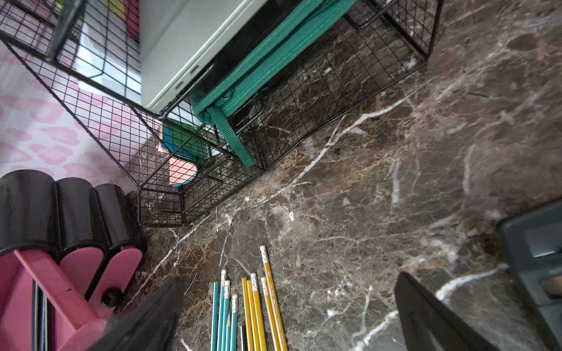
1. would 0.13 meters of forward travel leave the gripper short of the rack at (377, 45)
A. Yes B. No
A.
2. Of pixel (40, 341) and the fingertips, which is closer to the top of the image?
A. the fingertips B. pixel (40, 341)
A.
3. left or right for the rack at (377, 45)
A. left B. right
B.
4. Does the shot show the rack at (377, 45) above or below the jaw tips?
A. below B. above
B.
